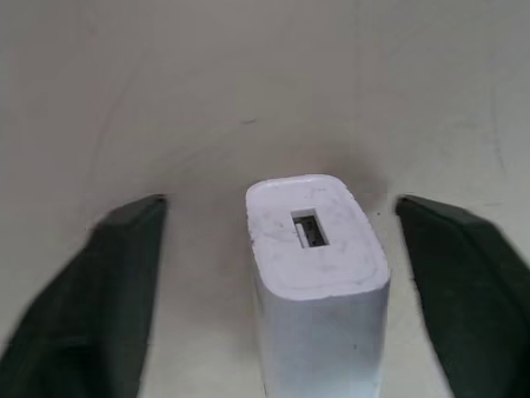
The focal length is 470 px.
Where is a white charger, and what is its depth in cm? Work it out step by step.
Location: (316, 305)
Edge pixels: (258, 321), (387, 308)
Size in the image = √((387 - 258)² + (321 - 308)²) = 130 px
True size ≈ 2.4 cm
Distance from the camera = focal length · true size / size in the image = 470 · 2.4 / 130 = 8.7 cm
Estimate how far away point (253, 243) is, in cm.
8.9
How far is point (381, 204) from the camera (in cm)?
11.0
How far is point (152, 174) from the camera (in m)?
0.099
